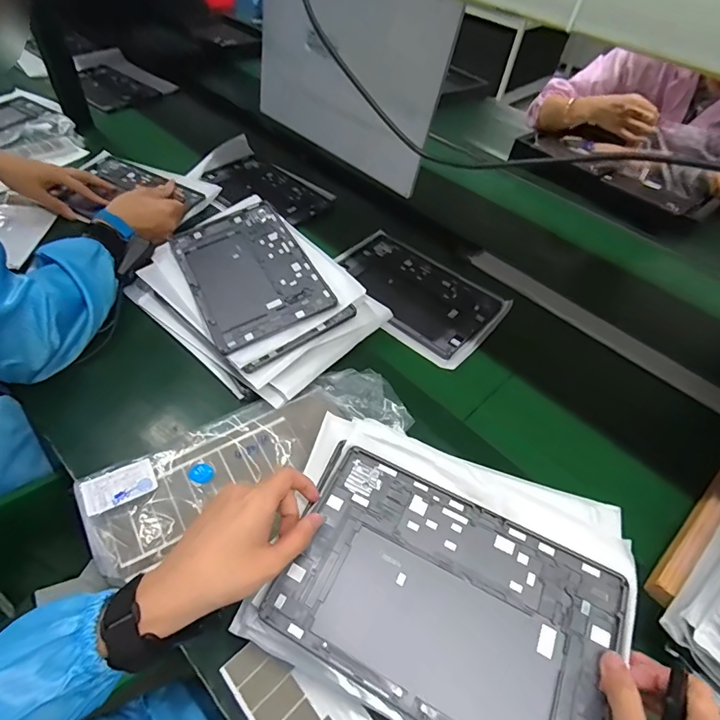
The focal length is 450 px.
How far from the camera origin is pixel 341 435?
1.477 ft

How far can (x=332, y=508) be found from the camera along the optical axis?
401 mm

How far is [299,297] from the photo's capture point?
60.1 centimetres

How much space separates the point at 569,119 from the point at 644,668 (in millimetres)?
1083

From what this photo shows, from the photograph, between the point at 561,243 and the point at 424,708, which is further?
the point at 561,243

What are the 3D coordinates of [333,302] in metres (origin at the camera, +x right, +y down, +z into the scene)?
(-0.036, -0.076, 0.593)

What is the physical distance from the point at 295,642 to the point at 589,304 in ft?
3.930

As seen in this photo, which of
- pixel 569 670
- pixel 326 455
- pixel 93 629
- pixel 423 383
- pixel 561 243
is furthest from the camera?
pixel 561 243

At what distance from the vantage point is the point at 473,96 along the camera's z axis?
133.8cm

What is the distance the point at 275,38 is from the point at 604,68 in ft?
2.499

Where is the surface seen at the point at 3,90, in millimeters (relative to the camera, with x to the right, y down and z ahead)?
(-837, -631, 1015)

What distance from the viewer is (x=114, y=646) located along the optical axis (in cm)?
29.2

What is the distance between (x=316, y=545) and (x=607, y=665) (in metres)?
0.234

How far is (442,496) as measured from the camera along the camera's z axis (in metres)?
0.414

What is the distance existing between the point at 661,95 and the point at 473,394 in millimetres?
940

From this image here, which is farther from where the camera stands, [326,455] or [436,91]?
[436,91]

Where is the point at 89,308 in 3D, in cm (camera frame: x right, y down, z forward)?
(-35.5, -6.7, 57.0)

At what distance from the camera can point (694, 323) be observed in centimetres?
125.8

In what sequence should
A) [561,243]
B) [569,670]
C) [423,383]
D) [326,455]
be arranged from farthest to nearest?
1. [561,243]
2. [423,383]
3. [326,455]
4. [569,670]

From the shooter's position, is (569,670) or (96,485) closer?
(569,670)

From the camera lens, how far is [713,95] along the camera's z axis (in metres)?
1.015

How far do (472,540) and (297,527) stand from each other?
6.04 inches

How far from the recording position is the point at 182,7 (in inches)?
51.73
